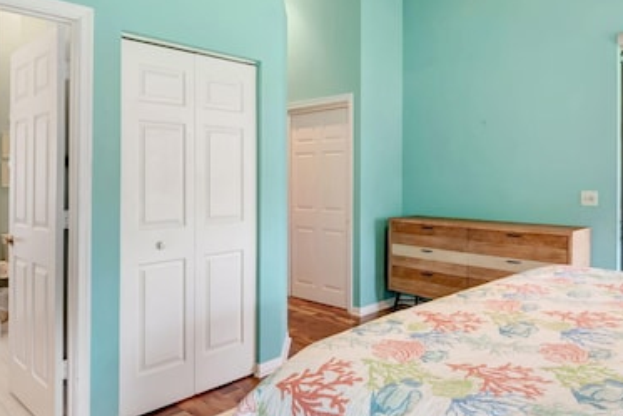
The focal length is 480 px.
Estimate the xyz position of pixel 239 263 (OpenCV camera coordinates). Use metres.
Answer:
(-0.42, 0.33, 2.94)

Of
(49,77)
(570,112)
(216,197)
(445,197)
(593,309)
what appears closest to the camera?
(593,309)

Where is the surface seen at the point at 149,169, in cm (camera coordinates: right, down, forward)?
(-83, -20, 251)

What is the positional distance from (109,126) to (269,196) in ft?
3.52

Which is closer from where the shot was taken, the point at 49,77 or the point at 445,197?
the point at 49,77

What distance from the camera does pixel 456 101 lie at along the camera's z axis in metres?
4.23

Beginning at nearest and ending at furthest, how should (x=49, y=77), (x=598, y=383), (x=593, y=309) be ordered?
(x=598, y=383), (x=593, y=309), (x=49, y=77)

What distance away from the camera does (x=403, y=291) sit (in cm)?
421

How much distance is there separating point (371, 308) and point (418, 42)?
249cm

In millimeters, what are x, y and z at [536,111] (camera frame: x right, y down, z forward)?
(1826, -787, 3816)

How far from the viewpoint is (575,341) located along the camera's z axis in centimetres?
134

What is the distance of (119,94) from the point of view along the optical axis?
2.33 metres

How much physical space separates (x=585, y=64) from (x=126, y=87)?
128 inches

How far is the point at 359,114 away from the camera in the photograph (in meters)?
4.16

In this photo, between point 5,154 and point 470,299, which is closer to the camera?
point 470,299

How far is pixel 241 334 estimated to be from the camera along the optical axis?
2.98 metres

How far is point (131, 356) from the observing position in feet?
8.16

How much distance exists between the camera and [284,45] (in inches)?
121

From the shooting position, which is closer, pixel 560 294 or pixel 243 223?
pixel 560 294

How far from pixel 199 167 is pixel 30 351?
1267mm

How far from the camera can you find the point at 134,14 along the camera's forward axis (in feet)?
7.72

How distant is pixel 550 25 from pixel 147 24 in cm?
305

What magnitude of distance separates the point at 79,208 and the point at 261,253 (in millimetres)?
1126
